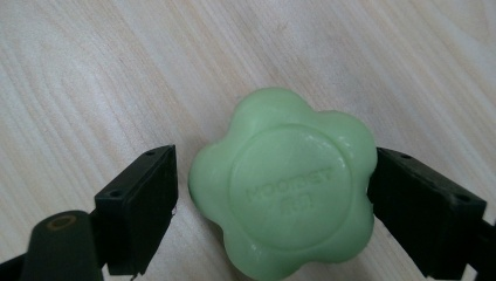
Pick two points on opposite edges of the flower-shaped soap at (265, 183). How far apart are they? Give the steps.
Real size ≈ 5.7 cm
Edges: (190, 179), (365, 189)
Size in pixels = √((365 - 190)² + (189 - 179)²) = 175 px
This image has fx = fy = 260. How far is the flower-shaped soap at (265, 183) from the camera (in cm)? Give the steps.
Distance from the camera = focal length · real size / size in pixels = 260 · 5.7 / 175 = 8.5 cm
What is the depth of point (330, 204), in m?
0.079
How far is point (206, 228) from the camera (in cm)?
11.4
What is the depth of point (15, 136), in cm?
11.1
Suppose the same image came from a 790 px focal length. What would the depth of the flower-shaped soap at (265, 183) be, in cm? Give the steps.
Distance from the camera = focal length · real size / size in pixels = 790 · 5.7 / 175 = 25.7 cm
